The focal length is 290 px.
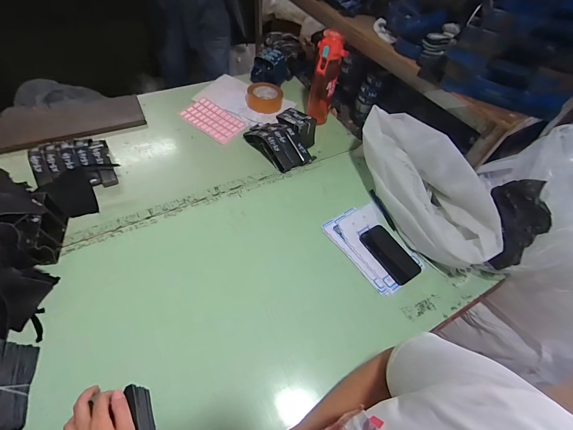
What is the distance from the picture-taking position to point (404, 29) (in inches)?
27.51

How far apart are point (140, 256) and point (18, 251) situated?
20.1 centimetres

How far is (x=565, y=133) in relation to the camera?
580 millimetres

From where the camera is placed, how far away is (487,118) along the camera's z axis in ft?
1.930

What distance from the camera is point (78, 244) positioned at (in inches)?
25.10

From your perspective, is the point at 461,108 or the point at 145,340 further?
the point at 461,108

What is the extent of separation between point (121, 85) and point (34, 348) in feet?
5.849

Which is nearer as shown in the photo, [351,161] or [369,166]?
[369,166]

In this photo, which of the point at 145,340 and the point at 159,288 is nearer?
the point at 145,340

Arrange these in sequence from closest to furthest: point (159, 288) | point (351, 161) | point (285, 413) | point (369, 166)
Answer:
1. point (285, 413)
2. point (159, 288)
3. point (369, 166)
4. point (351, 161)

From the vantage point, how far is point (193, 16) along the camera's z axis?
1143 mm

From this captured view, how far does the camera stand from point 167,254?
2.109 ft

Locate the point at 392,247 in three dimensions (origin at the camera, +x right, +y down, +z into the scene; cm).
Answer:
(26.7, 8.2, 71.8)

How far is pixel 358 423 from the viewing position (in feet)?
0.921

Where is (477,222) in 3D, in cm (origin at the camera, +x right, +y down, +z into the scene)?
(41.9, 1.6, 62.4)

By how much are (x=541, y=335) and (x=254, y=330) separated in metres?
0.705

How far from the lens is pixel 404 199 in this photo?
658mm

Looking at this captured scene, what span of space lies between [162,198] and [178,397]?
1.482 ft

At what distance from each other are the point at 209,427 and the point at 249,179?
0.558 meters

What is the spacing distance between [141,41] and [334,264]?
1.813 meters

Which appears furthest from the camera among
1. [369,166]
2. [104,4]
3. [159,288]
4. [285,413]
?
[104,4]

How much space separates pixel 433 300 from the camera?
62.4 cm

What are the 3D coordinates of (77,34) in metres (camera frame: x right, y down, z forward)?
(-1.182, -1.025, 1.617)
